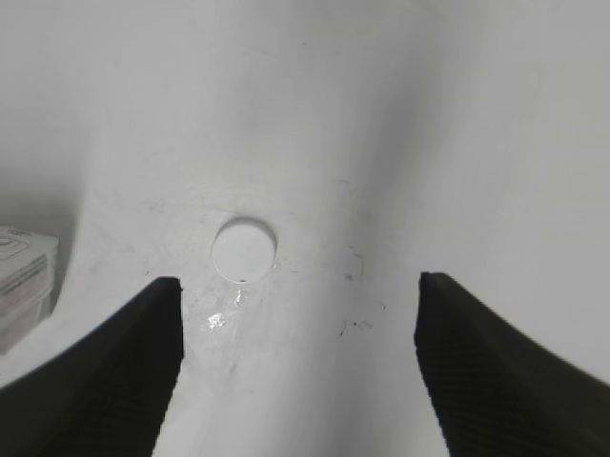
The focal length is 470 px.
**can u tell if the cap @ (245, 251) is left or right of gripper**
left

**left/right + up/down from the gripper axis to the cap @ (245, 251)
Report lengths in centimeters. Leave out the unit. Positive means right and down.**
-3.4, 7.3

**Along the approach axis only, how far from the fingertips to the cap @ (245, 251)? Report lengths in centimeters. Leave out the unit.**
16.0

